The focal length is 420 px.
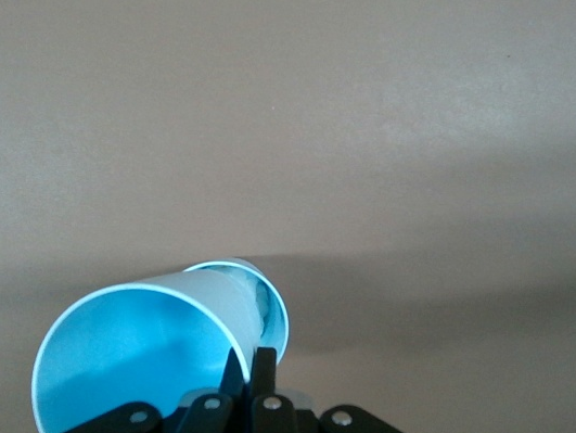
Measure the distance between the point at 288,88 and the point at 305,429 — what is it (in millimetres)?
243

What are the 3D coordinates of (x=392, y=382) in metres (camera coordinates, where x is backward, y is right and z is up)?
(-0.319, 0.080, -0.127)

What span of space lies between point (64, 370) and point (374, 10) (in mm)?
293

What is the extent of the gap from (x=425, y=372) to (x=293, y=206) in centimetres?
16.3

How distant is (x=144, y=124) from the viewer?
11.80 inches

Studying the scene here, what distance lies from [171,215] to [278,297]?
98 millimetres

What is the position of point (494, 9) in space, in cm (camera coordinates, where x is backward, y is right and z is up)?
(-30.8, 14.9, 14.9)

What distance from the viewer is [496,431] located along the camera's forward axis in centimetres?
32.5

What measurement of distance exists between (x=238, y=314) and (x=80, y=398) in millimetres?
65

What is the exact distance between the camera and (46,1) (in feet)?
0.96

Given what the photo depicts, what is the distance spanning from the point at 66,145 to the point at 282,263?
177 millimetres

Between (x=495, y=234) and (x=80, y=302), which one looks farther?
(x=495, y=234)

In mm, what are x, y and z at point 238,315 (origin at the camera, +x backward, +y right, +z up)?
(-165, -20, -39)

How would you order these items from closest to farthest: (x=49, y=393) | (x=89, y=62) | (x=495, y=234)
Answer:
1. (x=49, y=393)
2. (x=89, y=62)
3. (x=495, y=234)

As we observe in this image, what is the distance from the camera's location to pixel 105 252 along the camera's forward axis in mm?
303

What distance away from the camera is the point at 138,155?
301 mm

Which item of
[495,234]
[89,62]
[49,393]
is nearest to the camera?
[49,393]

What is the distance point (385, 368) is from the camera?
318 mm

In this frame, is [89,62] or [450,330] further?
[450,330]

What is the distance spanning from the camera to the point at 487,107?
1.022 ft

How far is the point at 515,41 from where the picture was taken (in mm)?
310

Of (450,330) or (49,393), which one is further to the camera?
(450,330)

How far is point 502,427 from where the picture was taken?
32.5 cm
